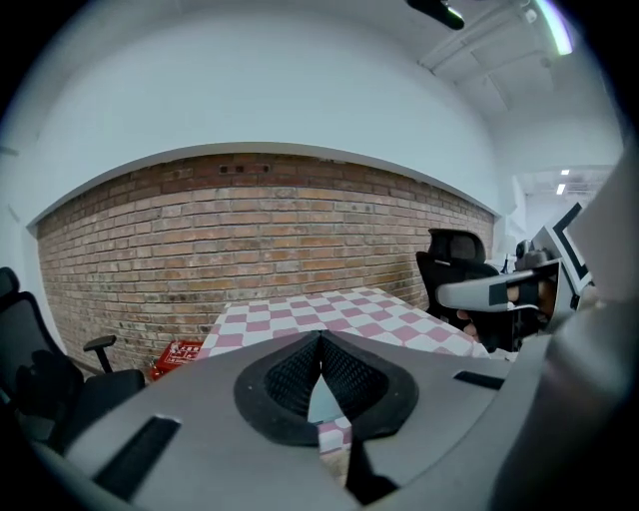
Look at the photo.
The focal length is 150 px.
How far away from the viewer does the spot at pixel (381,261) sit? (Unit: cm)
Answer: 85.9 cm
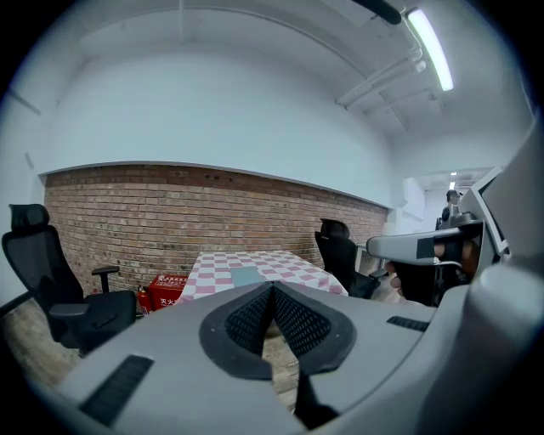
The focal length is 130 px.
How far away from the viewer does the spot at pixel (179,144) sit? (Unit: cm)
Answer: 74.0 cm
